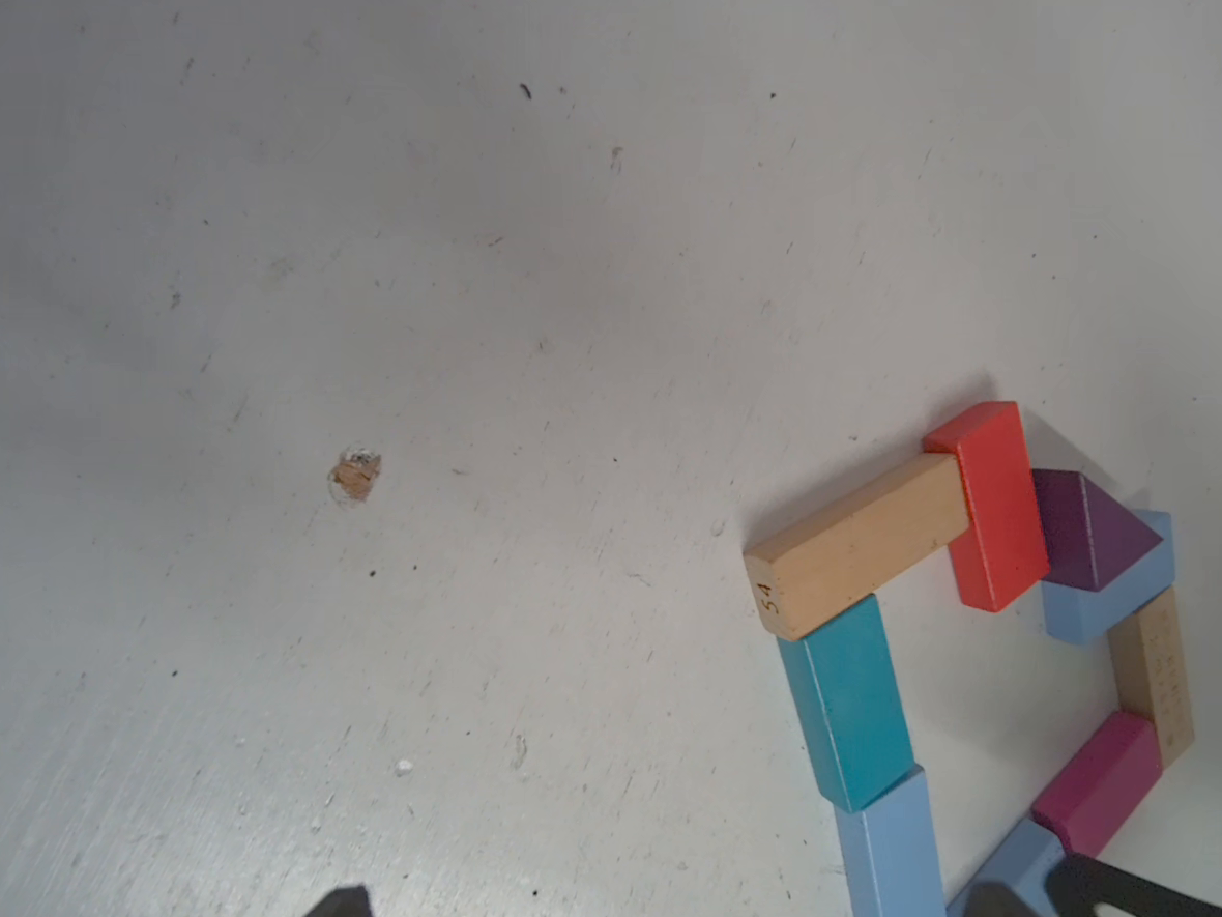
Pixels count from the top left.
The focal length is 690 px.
**Question:** If y grows downward from the top of the photo, does the red block at x=997, y=554 have a smaller y than the light blue block at x=886, y=835?
**Answer:** yes

**Question:** Turning the camera which way, right or left, would succeed in moving the tan wood block at x=873, y=533 toward the centre of the frame?
**Answer:** right

**Question:** Would a gripper entering from the left border of the photo reach the light blue block at x=886, y=835 sooner than one entering from the right border?
**Answer:** no

**Question:** Rotating the image by a full turn, which half holds the red block at x=997, y=554, left or right?
**Answer:** right

